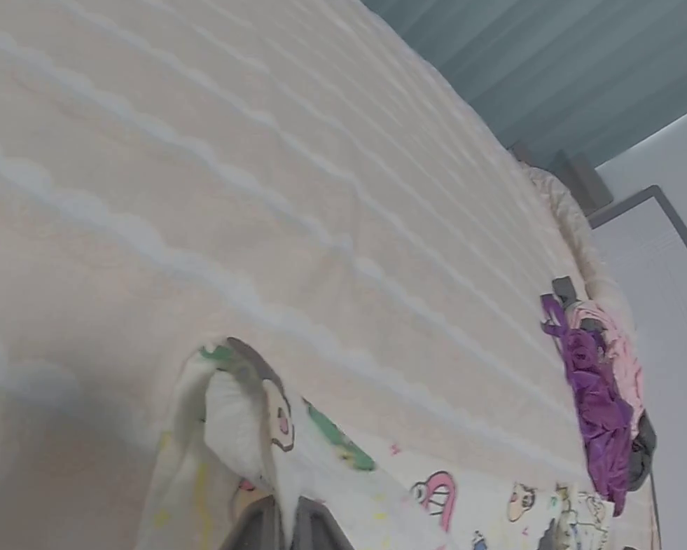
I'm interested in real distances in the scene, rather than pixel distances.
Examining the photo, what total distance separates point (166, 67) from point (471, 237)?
0.389 meters

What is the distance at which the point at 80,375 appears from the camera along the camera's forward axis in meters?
0.104

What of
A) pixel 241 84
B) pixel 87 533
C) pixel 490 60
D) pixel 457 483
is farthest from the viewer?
pixel 490 60

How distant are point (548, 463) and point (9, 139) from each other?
1.721 feet

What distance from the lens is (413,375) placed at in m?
0.241

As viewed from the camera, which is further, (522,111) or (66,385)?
(522,111)

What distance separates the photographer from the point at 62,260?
4.64 inches

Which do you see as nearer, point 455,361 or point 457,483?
point 457,483

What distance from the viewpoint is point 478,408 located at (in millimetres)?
286

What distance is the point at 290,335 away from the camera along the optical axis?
182mm

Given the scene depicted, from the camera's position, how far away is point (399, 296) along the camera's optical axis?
0.274 metres

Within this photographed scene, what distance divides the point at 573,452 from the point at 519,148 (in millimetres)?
1541

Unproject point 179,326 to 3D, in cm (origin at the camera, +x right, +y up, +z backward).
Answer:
(-6.9, -2.1, -14.1)

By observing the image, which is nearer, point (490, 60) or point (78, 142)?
point (78, 142)

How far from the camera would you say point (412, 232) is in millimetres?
346

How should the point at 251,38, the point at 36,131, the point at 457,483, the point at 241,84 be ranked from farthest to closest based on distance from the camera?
1. the point at 251,38
2. the point at 241,84
3. the point at 457,483
4. the point at 36,131

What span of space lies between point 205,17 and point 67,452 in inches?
14.60

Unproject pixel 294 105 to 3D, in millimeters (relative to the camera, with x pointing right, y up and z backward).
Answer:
(-40, 152, -311)

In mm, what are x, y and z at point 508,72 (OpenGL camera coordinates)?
(663, 799, -1317)

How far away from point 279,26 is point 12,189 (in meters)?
0.396

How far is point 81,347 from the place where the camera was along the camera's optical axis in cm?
10.9

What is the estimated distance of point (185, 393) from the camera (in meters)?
0.126

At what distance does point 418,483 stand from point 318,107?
32.8cm
